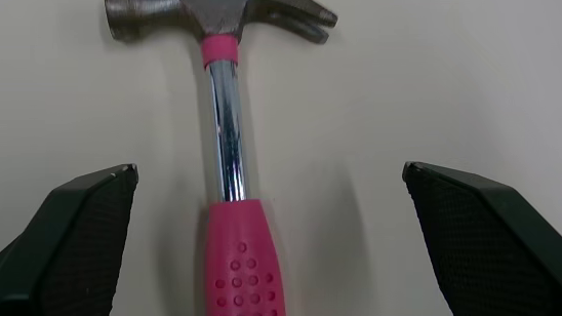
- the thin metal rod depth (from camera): 13 cm.
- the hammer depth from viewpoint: 13 cm.
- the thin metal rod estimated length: 4 cm.
